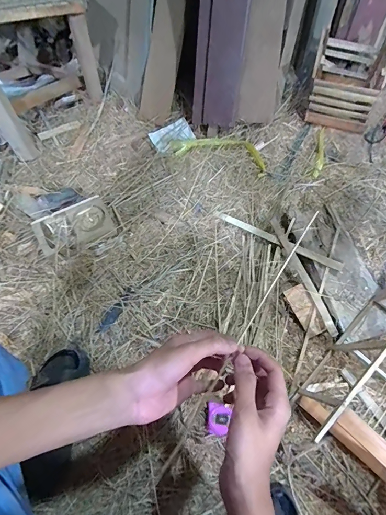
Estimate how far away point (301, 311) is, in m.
0.733
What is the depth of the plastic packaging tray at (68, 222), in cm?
86.9
